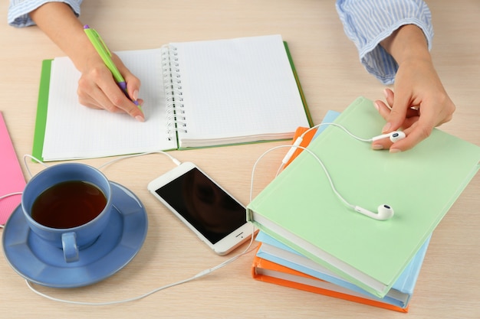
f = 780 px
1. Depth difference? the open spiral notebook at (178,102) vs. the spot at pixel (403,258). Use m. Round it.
around 0.22 m
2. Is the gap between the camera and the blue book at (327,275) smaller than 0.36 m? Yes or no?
no
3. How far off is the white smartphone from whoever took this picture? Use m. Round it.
around 0.82 m
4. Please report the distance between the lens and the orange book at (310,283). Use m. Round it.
around 0.77 m
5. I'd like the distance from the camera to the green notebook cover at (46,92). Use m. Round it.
around 0.95 m
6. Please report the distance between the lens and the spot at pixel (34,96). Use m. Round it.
around 0.94 m
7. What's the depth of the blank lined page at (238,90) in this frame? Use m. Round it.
around 0.96 m
